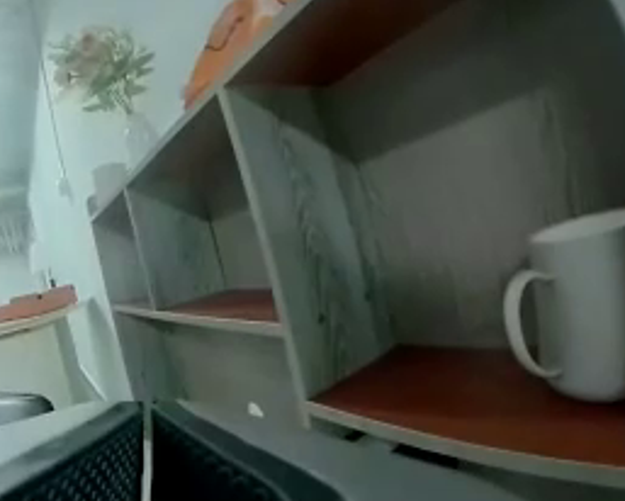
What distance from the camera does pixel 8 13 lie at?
149.2cm

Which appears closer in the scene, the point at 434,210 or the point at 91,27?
the point at 434,210

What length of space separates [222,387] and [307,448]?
0.667 m

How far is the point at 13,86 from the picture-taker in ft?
6.813

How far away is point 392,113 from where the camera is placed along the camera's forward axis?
341mm

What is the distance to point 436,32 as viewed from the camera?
0.291 m

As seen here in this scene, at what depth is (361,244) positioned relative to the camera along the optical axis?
37.5 cm

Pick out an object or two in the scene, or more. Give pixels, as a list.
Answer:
- white cup (597, 302)

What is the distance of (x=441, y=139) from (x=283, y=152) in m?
0.134

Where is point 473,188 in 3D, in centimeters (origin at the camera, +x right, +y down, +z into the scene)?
(13.2, -4.8, 31.4)

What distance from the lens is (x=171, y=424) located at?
0.089 metres

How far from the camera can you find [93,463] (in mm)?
70

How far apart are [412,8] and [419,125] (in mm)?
97

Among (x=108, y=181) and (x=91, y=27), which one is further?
(x=108, y=181)

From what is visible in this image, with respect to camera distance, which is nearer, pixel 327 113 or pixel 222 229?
pixel 327 113

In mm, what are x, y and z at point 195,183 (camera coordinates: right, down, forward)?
(-177, -106, 553)

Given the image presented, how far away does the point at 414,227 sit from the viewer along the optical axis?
1.171 ft

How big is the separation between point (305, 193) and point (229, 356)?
421 millimetres
